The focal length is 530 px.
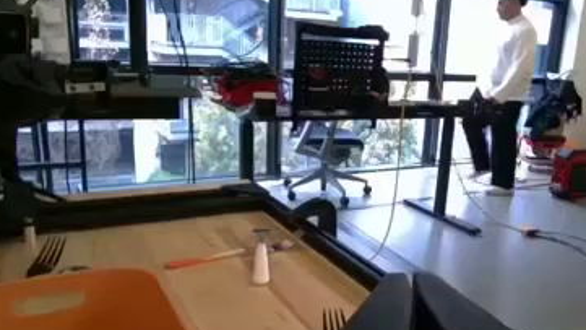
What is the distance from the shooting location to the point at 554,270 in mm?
2730

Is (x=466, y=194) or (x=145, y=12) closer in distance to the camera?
(x=145, y=12)

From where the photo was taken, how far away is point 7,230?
2.258ft

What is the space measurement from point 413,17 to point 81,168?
260.6 centimetres

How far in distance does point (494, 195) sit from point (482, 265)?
4.683 ft

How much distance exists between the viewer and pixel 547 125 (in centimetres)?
449.4

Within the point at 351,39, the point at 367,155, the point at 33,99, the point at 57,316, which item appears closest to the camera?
the point at 57,316

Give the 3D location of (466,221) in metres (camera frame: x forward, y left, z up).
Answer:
(3.427, -1.175, -0.381)

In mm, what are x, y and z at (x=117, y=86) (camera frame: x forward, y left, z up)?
(1129, 347, 154)

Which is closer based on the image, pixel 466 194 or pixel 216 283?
pixel 216 283

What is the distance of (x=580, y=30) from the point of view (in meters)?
4.306

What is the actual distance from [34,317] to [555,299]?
2.558 meters

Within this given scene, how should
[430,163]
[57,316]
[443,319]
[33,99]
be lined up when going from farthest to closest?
1. [430,163]
2. [33,99]
3. [57,316]
4. [443,319]

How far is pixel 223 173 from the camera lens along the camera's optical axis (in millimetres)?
3641

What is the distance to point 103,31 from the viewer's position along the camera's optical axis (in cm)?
330.7

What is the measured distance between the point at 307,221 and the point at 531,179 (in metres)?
4.268

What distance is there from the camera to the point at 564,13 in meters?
4.514

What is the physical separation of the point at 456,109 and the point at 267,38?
59.16 inches

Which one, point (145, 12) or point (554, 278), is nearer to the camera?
point (145, 12)

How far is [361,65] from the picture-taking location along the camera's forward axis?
2.644 meters

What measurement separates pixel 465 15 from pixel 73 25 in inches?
114.99

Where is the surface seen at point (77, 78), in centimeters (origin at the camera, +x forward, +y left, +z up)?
(60.1, 22.6, 9.0)

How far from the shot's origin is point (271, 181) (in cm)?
393.3
